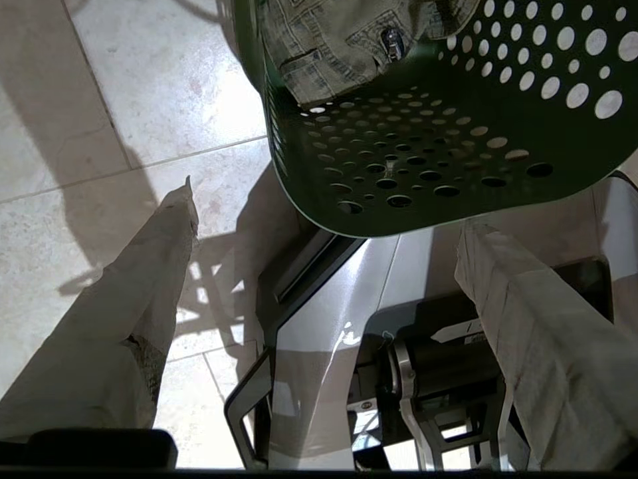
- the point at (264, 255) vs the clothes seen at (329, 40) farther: The point at (264, 255).
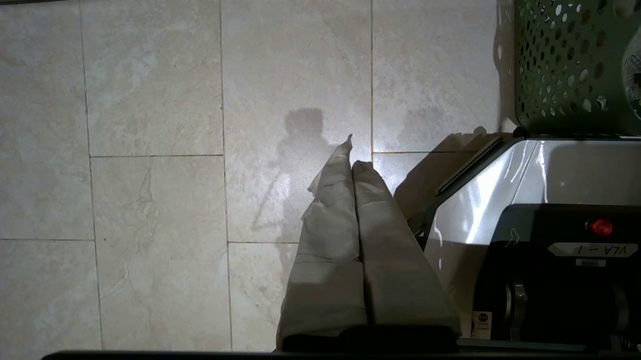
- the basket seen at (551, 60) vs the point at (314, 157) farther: The point at (314, 157).
